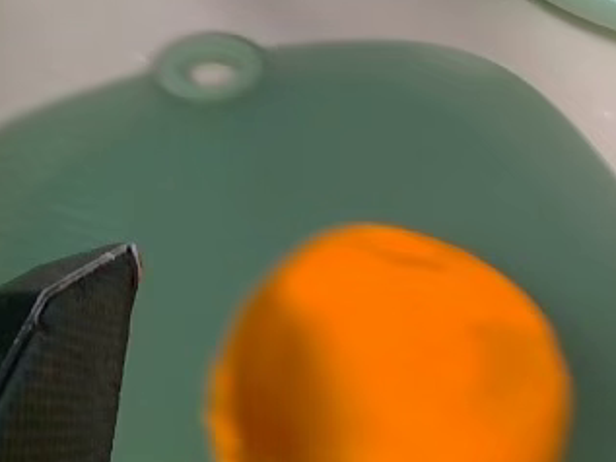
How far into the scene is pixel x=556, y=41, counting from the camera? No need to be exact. Pixel x=556, y=41 sits 28 cm from the camera.
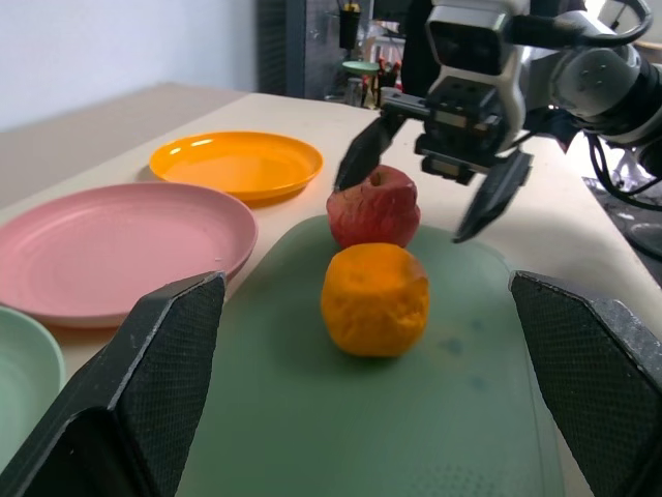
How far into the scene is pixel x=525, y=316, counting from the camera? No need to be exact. Pixel x=525, y=316 sits 9 cm from the camera.
